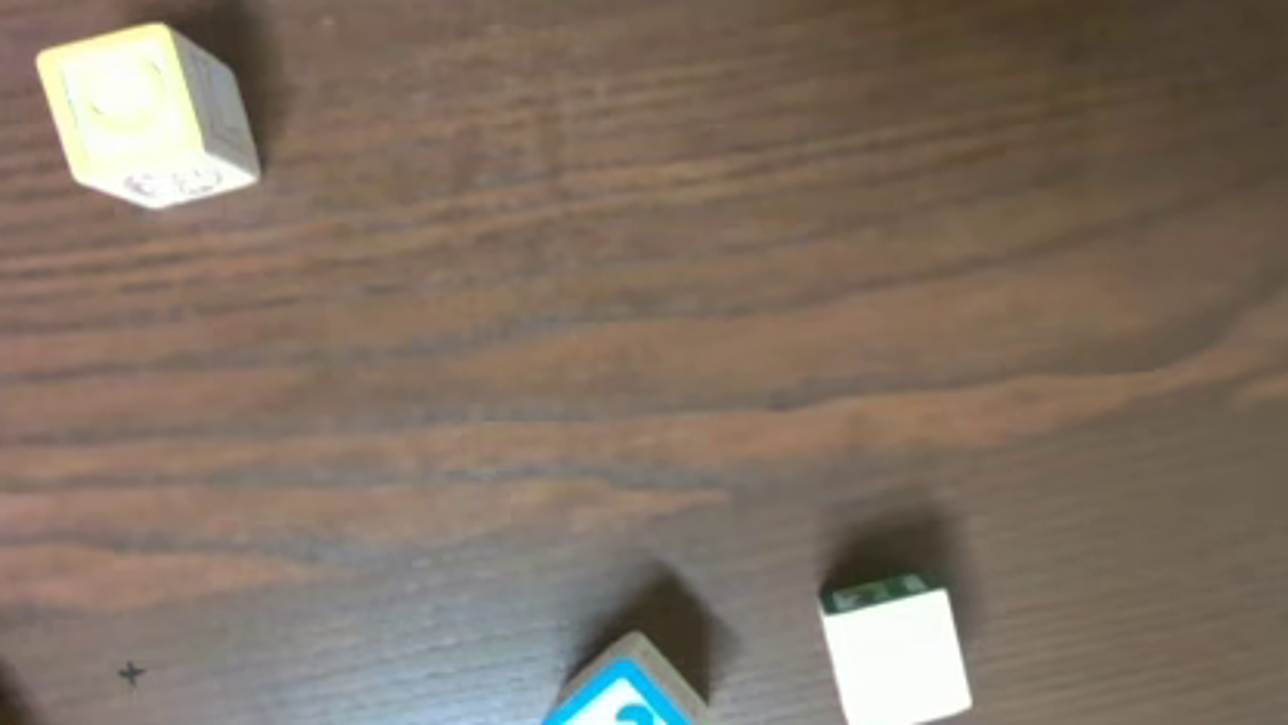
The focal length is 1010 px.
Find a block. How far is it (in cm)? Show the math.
Position in the image: (143, 97)
Opposite edges: (127, 29), (170, 204)
Size in pixels = √((170 - 127)² + (204 - 29)²) = 180 px
Real size ≈ 3.9 cm
Distance from the camera = focal length · real size / size in pixels = 1010 · 3.9 / 180 = 21.9 cm
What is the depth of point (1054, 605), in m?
0.275
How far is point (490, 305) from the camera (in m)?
0.260
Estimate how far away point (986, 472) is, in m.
0.271
